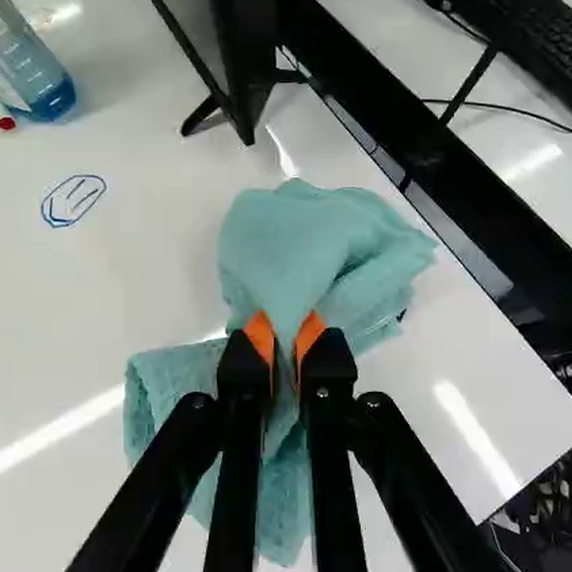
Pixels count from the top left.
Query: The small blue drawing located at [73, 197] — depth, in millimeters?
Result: Around 328 millimeters
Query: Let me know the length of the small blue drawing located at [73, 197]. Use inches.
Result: Around 2.6 inches
